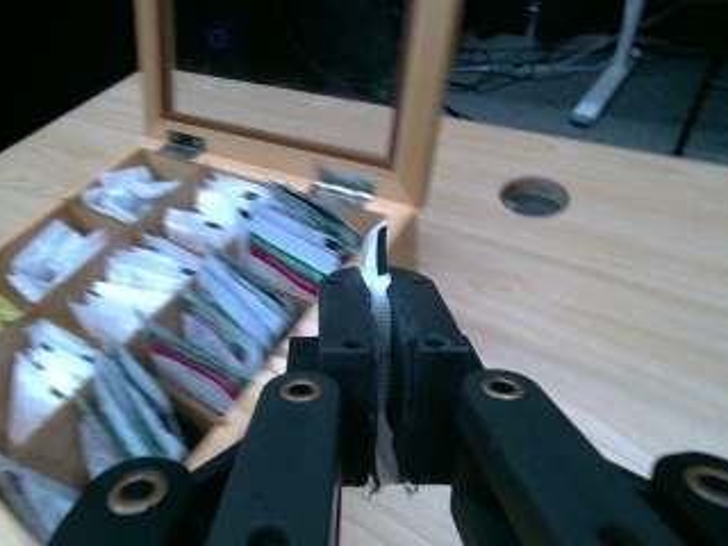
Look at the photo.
Input: what is distance between point x=271, y=242 and point x=601, y=249
I need it in millimetres.
Output: I get 226 millimetres.
Input: Judging from the image, how far is point x=278, y=176 from point x=542, y=71 in millimetres?
Output: Just about 1886 millimetres.
Input: Guess how far point x=278, y=176 is from the lens. I need it in millimetres.
Output: Approximately 314 millimetres.
Input: Has point x=513, y=308 got more than 160 millimetres of space between it and the camera? True or false?
Output: True
Input: Range to point x=601, y=249 in millimetres?
Output: I'd estimate 344 millimetres.
Input: In this picture, how far from the camera is point x=542, y=71 in millimetres?
Output: Roughly 1908 millimetres from the viewpoint.
